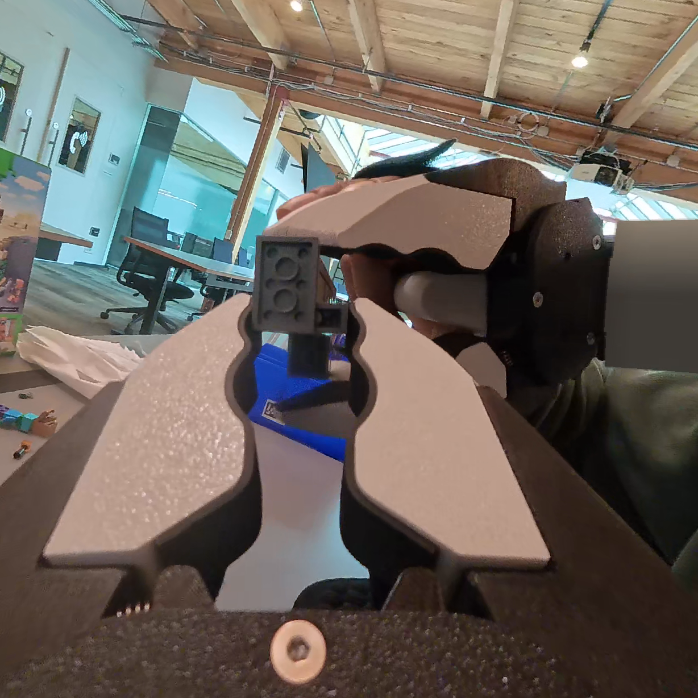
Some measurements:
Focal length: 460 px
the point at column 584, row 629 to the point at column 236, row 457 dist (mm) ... 52
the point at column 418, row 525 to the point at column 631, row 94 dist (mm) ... 5319
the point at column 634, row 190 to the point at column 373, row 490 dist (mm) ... 5642
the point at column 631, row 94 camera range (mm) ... 4227
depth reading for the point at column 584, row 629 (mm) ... 59
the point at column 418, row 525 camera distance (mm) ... 68
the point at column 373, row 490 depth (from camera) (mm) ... 73
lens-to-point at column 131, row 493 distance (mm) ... 68
